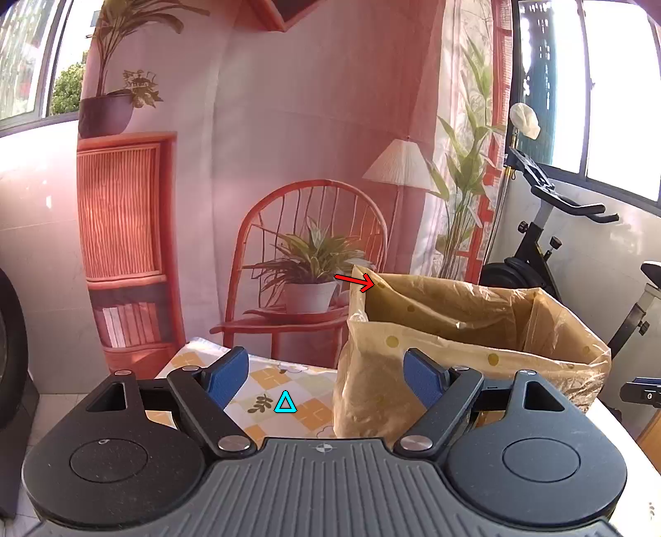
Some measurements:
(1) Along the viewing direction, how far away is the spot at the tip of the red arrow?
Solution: 0.424 m or so.
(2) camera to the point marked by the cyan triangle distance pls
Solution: 0.465 m from the camera.
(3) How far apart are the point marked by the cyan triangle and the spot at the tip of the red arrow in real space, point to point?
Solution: The distance is about 0.230 m.
